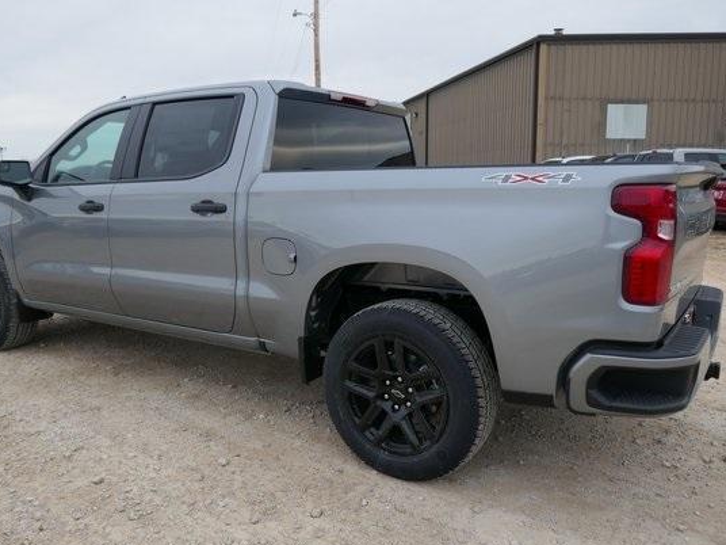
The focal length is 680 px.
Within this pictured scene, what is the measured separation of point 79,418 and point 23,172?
1.84 meters

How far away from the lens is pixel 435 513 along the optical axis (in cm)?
283

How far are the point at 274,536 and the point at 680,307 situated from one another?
194 centimetres

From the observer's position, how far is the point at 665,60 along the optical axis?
2205 centimetres

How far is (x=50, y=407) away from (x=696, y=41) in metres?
23.5

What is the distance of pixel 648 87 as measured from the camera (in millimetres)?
22216

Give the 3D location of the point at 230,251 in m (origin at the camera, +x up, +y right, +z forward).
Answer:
(0.11, -0.69, 3.53)

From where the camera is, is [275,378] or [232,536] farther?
[275,378]

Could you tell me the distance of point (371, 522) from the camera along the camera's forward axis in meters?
2.76

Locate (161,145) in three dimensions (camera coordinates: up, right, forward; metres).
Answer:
(0.76, -1.20, 4.01)

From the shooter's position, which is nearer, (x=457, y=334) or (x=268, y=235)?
(x=457, y=334)

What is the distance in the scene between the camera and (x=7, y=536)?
8.57 feet

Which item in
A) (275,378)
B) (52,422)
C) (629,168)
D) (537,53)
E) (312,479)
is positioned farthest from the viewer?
(537,53)

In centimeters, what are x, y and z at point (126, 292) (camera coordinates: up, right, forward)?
(-12, -144, 407)

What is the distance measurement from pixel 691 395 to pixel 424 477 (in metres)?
1.14

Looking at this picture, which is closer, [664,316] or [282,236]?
[664,316]

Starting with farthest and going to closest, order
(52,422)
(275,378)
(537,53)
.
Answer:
(537,53), (275,378), (52,422)

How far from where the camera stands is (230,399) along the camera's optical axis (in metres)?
4.11

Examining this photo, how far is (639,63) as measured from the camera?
869 inches

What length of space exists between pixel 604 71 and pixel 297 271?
21465 mm

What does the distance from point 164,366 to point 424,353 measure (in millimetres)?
2473

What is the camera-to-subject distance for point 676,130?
22651 mm

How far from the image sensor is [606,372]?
8.49 ft
